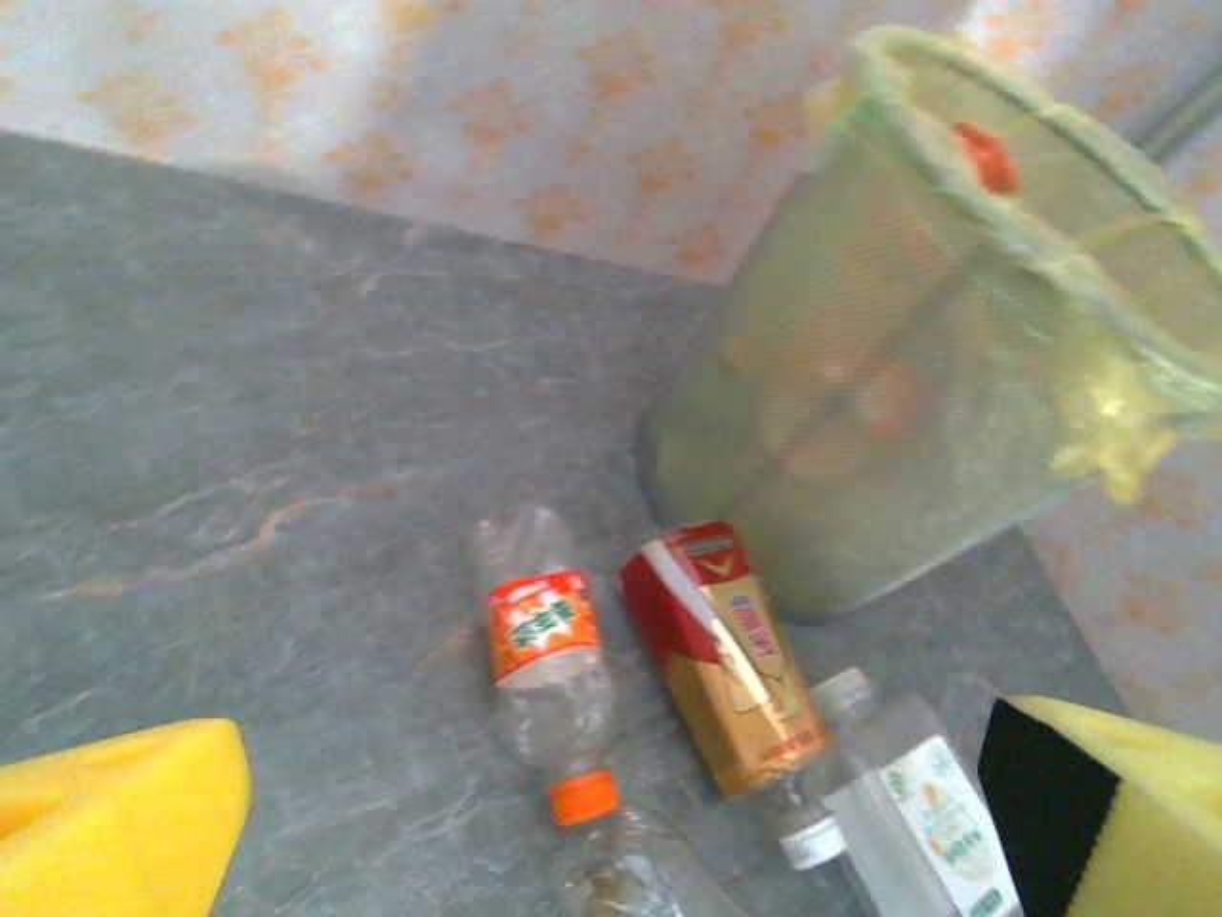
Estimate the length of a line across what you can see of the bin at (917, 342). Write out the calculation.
Actual span: about 35.2 cm
Edges: (824, 617), (1101, 125)
Span in the image = sqrt((1101 - 824)^2 + (617 - 125)^2) = 565 px
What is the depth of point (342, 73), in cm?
48.1
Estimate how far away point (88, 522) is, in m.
0.351
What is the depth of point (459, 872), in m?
0.334
